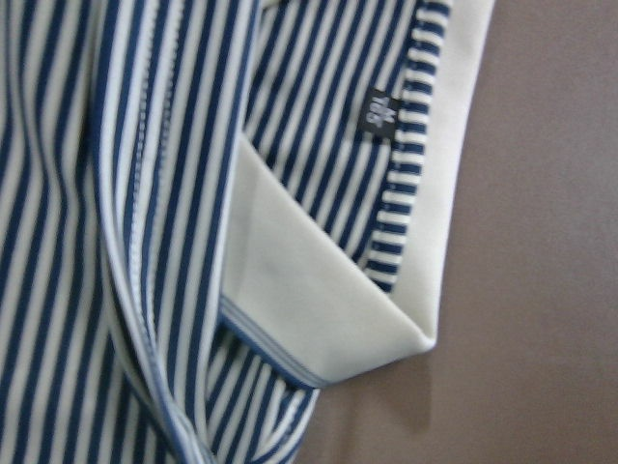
what is distance between the surface at (530, 62) and the surface at (337, 94)
8.2 centimetres
what is distance between the surface at (152, 280) and the surface at (288, 113)
6.6 centimetres
what is distance between the surface at (307, 116) and the surface at (414, 227)
5.1 centimetres
